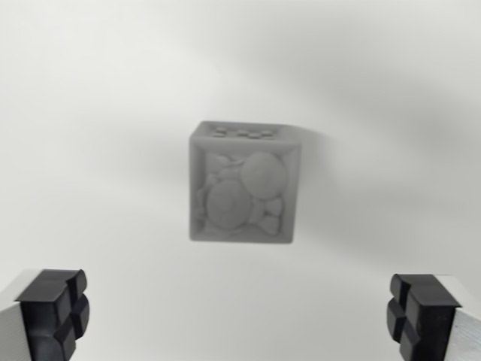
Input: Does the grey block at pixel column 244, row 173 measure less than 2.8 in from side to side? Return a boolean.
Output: True
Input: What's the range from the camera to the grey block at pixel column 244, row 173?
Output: About 7.4 in
